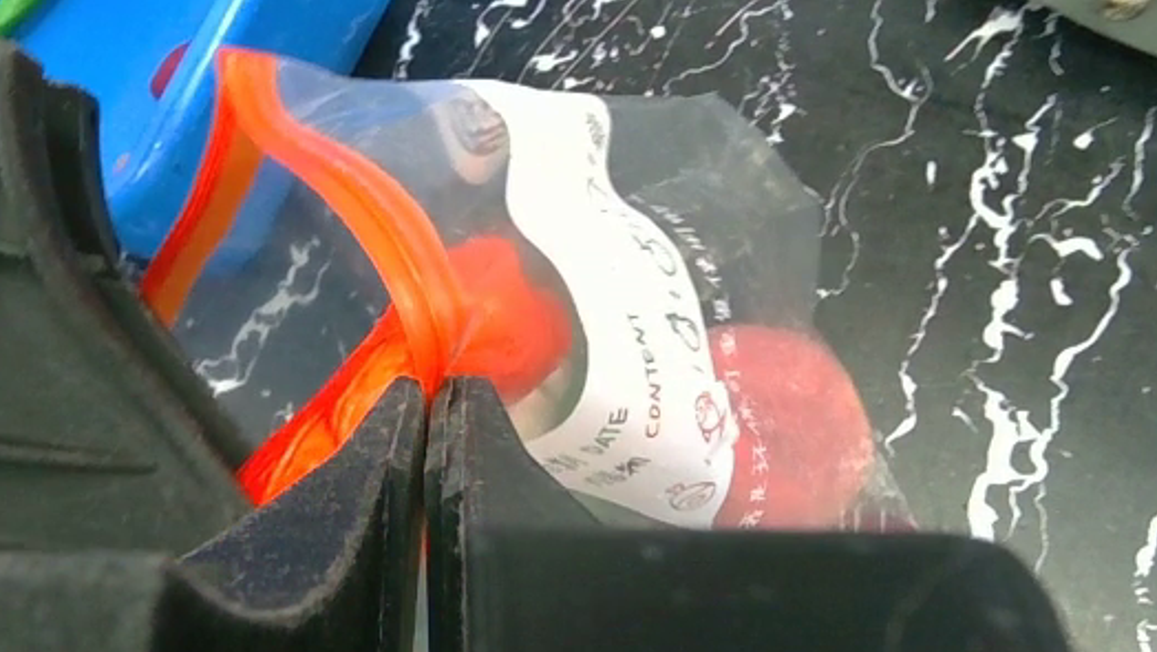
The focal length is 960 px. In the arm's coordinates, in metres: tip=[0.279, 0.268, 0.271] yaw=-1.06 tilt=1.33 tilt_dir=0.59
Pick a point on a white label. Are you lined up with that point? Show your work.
White label: at (643, 445)
Going straight down, the gripper lands at: (655, 594)
Gap right in the picture: about 0.028 m
Gap up in the picture: about -0.004 m
Picture right, in the arm's axes = (cos(yaw), sin(yaw)) = (cos(-1.06), sin(-1.06)) = (0.489, -0.872)
Picture up, in the arm's axes = (-sin(yaw), cos(yaw)) = (0.872, 0.489)
Move = gap right * picture right + gap up * picture up = 0.028 * (0.489, -0.872) + (-0.004) * (0.872, 0.489) = (0.010, -0.026) m
New position = tip + move = (0.279, 0.268) + (0.010, -0.026) = (0.289, 0.242) m
Length of the move = sqrt(0.010^2 + (-0.026)^2) = 0.028 m
Lined up (within 0.02 m)? 0.028 >= 0.02, so no
